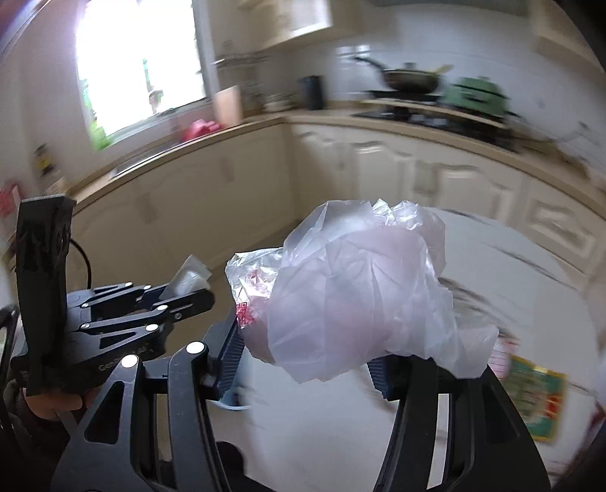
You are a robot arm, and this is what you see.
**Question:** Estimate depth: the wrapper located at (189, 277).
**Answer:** 0.208 meters.

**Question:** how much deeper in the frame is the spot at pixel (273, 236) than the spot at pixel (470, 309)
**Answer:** 1.274 meters.

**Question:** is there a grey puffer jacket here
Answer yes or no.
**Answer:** No.

